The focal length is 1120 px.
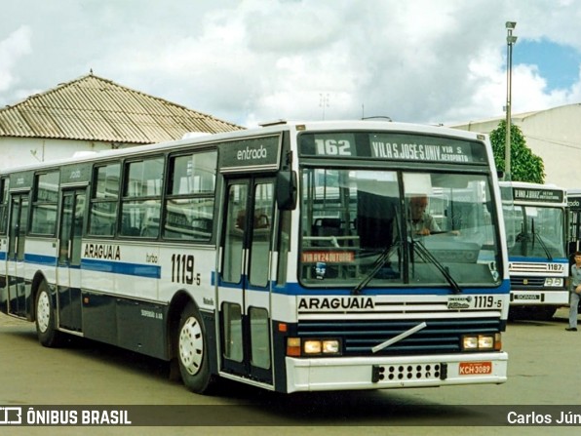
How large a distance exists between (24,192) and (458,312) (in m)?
11.0

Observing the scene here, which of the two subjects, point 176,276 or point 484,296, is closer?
point 484,296

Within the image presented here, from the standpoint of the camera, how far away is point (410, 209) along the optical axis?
10.8 m

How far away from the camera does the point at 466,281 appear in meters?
10.9

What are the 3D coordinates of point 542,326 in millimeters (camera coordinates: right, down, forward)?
(5596, 2403, 24757)

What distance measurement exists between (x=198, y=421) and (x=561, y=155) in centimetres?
5889

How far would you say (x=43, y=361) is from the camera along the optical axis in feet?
52.5

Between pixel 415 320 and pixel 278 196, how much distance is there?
5.81 feet

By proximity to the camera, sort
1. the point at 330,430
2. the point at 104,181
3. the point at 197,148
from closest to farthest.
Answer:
the point at 330,430 → the point at 197,148 → the point at 104,181

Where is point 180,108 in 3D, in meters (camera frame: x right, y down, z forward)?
(-5.28, -5.26, 53.77)

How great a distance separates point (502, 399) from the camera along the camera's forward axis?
492 inches

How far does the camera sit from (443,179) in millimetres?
11173

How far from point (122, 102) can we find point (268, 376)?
140 ft

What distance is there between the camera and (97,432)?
9969 millimetres

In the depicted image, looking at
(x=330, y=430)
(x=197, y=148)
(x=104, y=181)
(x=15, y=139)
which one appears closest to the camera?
(x=330, y=430)

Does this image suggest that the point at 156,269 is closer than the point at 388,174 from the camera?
No

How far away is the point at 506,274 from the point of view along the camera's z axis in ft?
36.6

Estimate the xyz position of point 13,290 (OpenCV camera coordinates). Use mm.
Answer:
(-4908, 1277, 19772)

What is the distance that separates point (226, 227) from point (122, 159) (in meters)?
3.79

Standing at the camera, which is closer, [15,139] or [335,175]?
[335,175]

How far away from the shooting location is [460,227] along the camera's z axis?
11079 millimetres

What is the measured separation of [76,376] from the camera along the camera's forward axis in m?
14.3

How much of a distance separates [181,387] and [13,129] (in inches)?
1370
